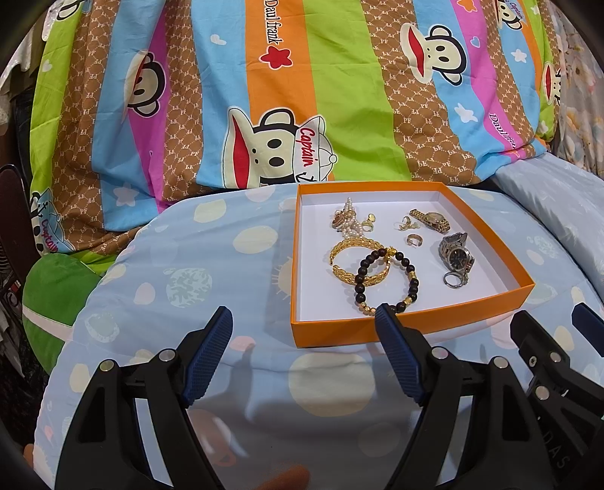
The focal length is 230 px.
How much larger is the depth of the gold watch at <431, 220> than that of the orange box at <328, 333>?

The gold watch at <431, 220> is 10.5 cm farther back.

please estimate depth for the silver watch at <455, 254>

About 18.4 cm.

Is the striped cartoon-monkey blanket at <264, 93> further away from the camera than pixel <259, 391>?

yes

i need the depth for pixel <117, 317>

Around 17.4 cm.

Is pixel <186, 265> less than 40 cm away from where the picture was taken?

yes

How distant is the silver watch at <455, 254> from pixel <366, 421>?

About 16.3 cm, straight-line.

